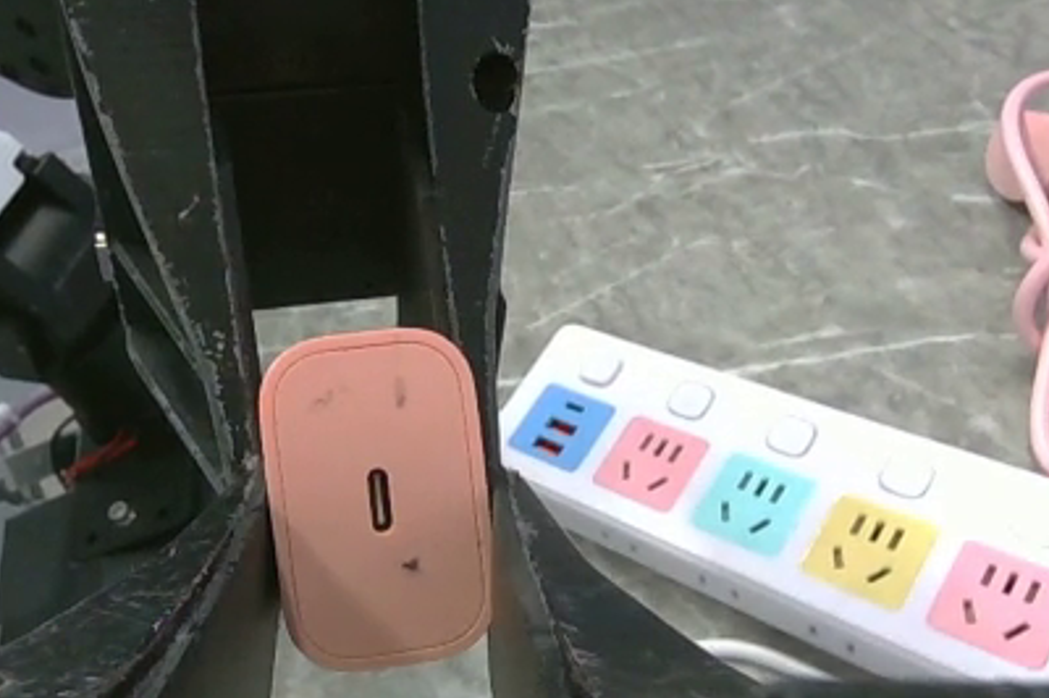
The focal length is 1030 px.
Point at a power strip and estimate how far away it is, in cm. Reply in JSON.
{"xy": [916, 557], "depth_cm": 33.3}
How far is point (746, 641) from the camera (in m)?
0.368
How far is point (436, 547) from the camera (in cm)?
13.1
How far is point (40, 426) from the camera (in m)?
0.596
